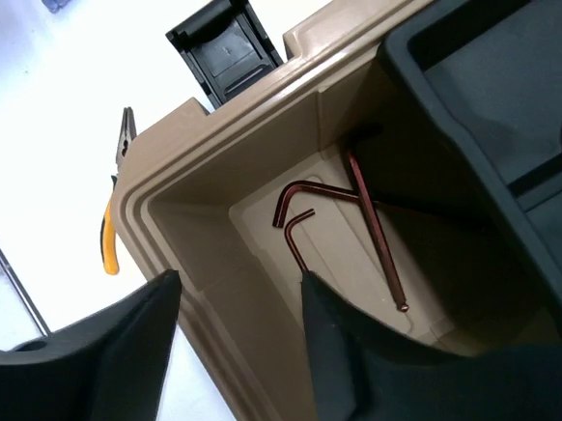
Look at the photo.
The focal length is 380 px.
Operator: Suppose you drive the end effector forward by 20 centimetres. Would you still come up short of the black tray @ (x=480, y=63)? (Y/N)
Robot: N.
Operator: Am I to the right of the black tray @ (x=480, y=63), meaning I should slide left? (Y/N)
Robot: N.
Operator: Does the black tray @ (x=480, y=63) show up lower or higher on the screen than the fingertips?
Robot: Higher.
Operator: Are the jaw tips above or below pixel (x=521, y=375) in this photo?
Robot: Above.
